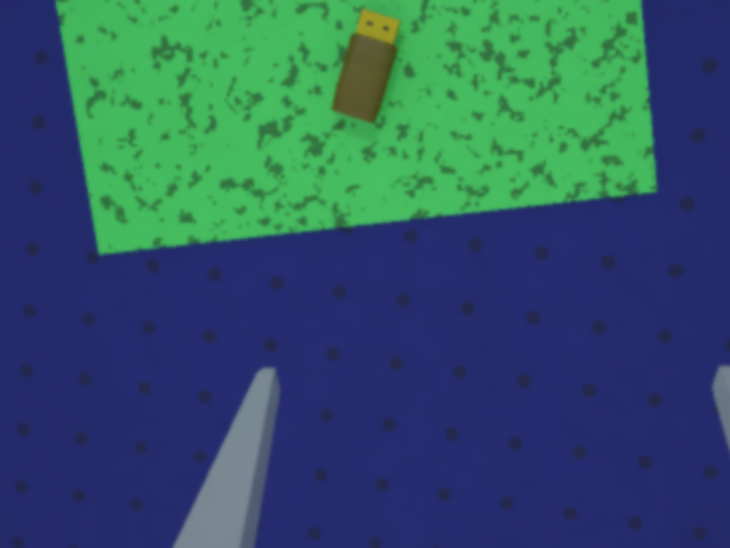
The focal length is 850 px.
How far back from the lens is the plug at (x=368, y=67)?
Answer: about 30.4 centimeters
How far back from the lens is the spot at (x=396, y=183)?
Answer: about 31.8 centimeters
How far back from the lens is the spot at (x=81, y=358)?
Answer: about 35.3 centimeters
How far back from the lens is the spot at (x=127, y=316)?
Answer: about 34.7 centimeters
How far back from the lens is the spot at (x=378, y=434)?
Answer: about 33.5 centimeters
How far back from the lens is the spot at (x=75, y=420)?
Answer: about 35.8 centimeters
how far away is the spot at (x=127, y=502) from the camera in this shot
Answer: about 35.9 centimeters
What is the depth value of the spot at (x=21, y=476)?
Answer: about 36.6 centimeters
